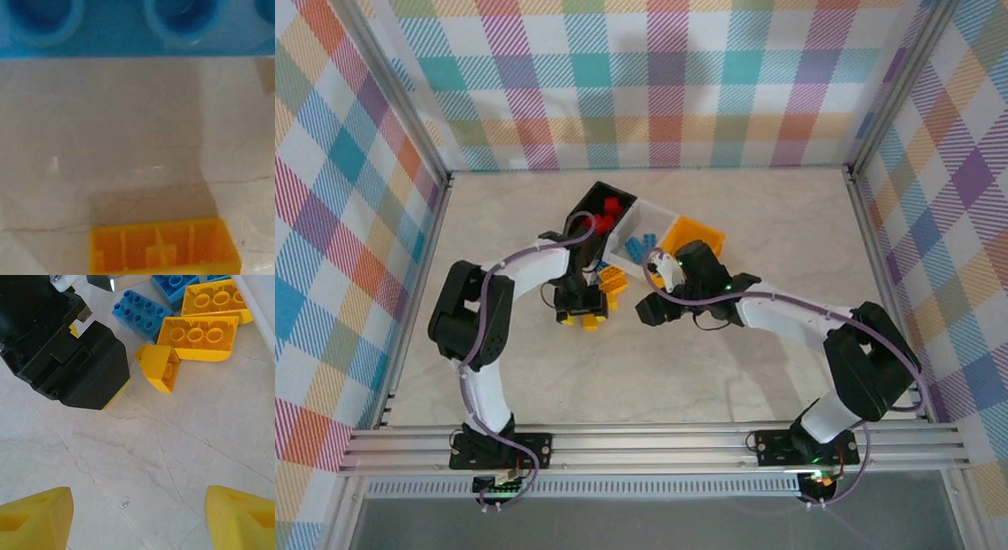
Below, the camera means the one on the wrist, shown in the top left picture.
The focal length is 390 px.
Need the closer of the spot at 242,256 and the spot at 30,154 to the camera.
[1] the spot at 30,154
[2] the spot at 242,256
[1]
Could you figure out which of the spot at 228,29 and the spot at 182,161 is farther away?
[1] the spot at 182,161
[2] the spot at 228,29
[1]
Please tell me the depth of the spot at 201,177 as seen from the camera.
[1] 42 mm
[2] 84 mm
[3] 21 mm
[2]
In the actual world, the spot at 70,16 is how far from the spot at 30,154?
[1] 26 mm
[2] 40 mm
[2]
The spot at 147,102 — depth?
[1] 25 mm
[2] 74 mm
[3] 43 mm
[2]
